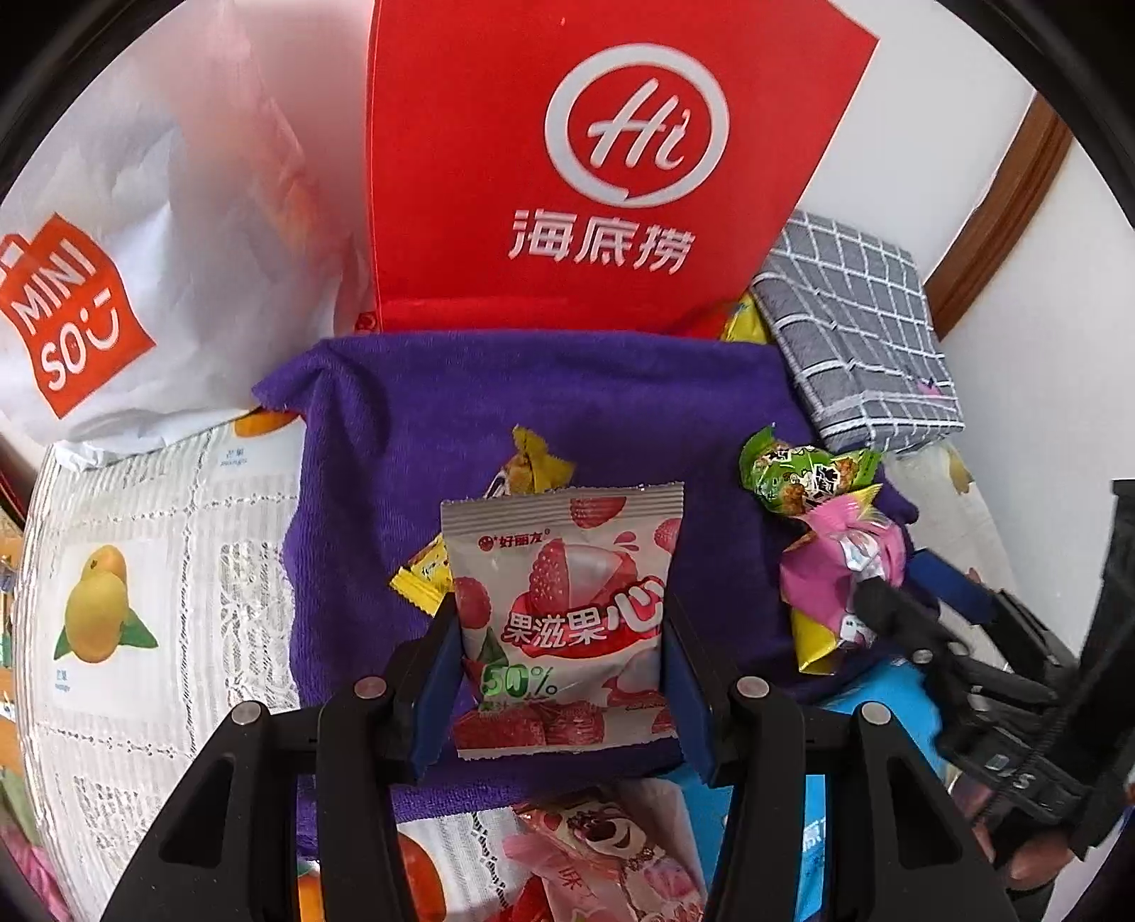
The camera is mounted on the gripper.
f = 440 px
- Give an estimate of the distance between the white Miniso bag @ (x=214, y=299) and the red paper bag @ (x=581, y=164). (in millimeters)
- Close to 168 mm.
- Would a 120 mm slot accommodate the strawberry gummy packet @ (x=557, y=577) widthwise?
- Yes
- Need the closer of the white Miniso bag @ (x=214, y=299) and the strawberry gummy packet @ (x=557, y=577) to the camera.
- That would be the strawberry gummy packet.
- What is the depth value of the red paper bag @ (x=581, y=164) (millimeters)?
- Somewhere near 151 mm.
